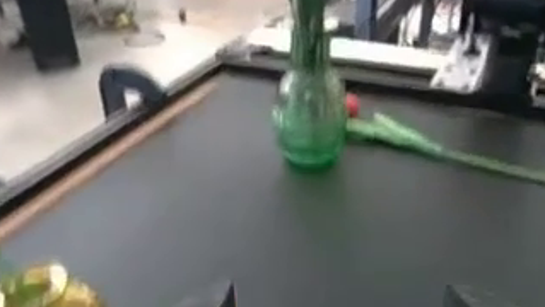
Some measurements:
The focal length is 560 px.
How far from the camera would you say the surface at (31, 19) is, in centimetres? 372.9
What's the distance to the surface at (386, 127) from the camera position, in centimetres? 60.6
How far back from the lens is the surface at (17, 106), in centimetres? 336.8
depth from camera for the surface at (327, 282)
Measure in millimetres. 408
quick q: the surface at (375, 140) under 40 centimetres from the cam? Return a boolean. false
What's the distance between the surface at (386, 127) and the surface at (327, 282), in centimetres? 24.9
